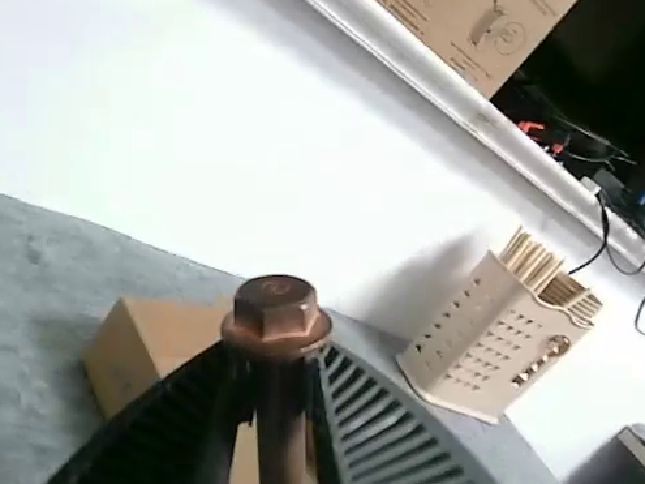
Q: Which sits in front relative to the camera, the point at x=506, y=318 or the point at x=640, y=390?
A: point at x=506, y=318
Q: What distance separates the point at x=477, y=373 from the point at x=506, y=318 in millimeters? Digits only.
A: 80
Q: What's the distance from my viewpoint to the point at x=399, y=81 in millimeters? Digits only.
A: 569
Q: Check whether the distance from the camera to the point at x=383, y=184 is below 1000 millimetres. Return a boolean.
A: True
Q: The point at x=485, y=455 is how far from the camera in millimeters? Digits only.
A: 652
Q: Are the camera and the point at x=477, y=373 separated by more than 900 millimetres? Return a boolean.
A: False
